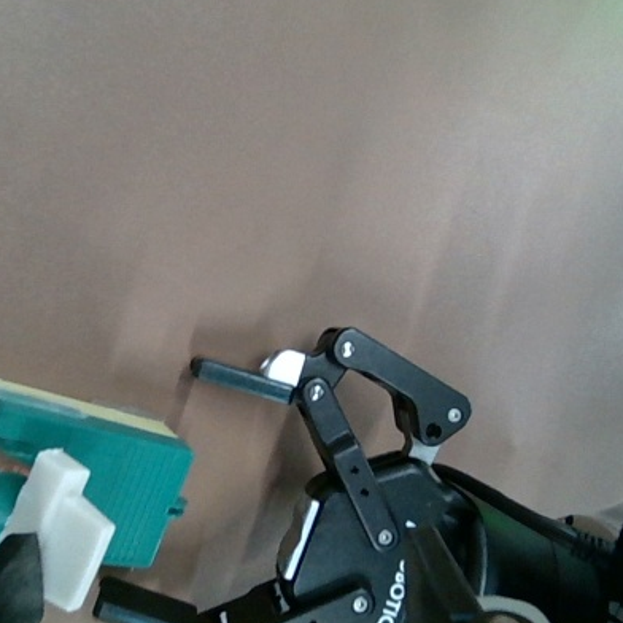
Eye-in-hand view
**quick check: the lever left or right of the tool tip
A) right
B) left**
B) left

